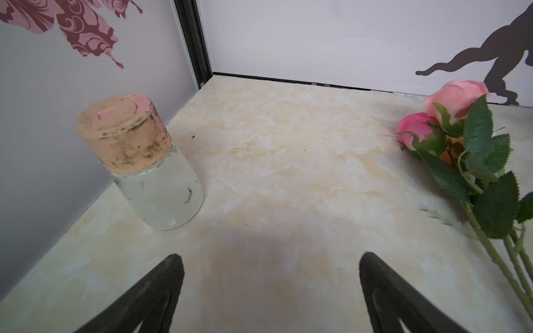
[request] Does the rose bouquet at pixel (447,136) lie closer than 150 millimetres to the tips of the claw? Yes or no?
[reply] No
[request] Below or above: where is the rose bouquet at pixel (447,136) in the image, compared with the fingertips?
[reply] Above
